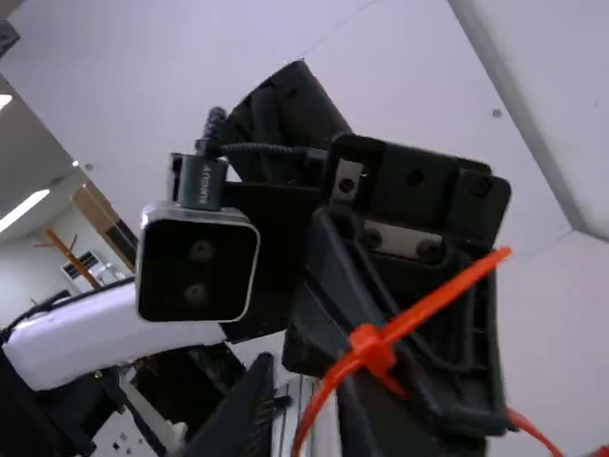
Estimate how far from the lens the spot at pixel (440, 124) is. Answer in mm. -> 734
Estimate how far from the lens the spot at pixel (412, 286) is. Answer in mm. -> 125
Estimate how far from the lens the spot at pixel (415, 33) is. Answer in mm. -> 689
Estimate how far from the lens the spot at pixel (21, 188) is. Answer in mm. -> 3862
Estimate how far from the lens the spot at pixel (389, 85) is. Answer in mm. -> 714
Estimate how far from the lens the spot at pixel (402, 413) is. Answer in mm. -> 66
